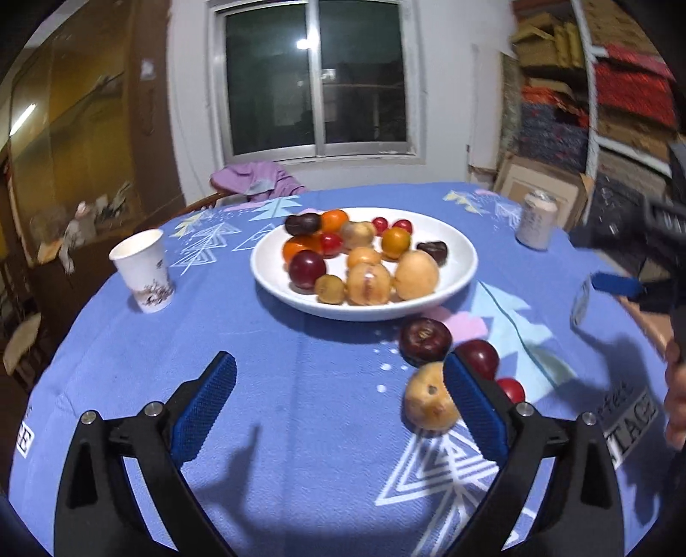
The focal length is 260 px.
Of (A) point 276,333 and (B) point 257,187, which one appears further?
(B) point 257,187

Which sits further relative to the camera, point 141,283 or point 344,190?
point 344,190

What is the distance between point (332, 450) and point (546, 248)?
450 millimetres

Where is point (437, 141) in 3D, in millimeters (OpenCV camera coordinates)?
(568, -816, 1296)

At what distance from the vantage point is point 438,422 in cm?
13.6

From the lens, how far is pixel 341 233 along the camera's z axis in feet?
1.078

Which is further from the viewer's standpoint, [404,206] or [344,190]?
[344,190]

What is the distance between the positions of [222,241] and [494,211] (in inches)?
21.59

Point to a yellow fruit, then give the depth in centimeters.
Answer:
[429,400], 14.0 centimeters

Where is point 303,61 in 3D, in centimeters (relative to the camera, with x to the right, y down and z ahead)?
(-20.0, -124.0, 107.9)

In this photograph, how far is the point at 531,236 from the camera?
0.344 meters

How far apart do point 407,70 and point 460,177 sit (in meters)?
0.741

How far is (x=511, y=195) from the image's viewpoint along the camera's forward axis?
4.006 ft

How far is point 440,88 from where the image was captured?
111.0 centimetres

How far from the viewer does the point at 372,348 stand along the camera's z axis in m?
0.213

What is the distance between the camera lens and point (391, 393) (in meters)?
0.175

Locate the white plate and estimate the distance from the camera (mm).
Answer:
(465, 257), 275 mm

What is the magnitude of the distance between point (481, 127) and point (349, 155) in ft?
2.752

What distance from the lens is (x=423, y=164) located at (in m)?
1.366
